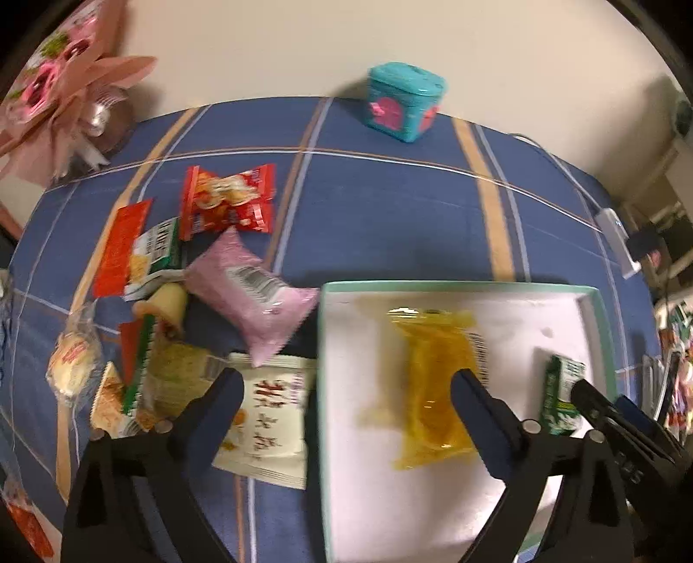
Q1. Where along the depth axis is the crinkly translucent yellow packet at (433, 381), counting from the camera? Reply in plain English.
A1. Roughly 140 millimeters from the viewpoint.

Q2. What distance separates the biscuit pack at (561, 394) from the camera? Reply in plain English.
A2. I'd say 152 millimeters.

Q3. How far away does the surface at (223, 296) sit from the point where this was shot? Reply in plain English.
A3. 160 millimeters.

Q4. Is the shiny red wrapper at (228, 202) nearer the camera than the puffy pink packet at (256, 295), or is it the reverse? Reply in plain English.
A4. The puffy pink packet, I think.

